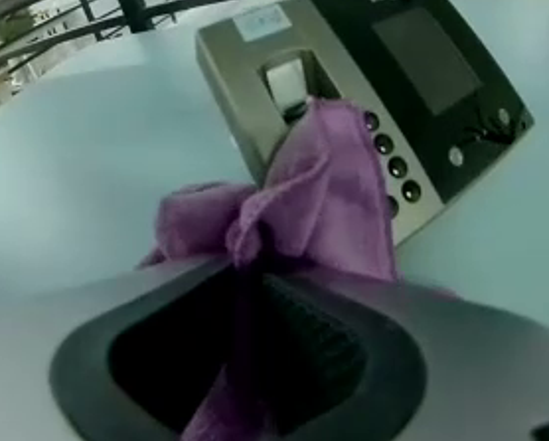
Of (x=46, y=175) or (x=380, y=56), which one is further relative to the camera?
(x=46, y=175)

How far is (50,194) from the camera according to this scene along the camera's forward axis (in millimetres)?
224

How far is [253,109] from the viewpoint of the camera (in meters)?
0.118

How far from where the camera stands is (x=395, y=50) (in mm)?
126

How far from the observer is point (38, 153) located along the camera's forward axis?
0.273m

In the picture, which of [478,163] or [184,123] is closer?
[478,163]

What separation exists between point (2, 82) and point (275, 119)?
45.76 inches

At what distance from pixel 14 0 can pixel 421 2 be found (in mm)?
1209

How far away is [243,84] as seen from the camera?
0.380 ft

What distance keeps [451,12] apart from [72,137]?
369 millimetres

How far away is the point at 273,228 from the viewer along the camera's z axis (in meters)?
0.108

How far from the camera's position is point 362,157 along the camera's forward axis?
109 mm

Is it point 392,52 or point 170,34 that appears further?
point 170,34

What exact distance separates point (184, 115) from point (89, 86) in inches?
9.72

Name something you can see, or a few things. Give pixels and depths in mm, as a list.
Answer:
- cloth (299, 194): 105 mm

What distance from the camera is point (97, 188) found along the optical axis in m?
0.220

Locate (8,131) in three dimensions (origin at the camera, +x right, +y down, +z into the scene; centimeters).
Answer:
(-38.9, -9.7, 33.0)

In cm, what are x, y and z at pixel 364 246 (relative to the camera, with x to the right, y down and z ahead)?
(3.3, 1.0, 11.5)
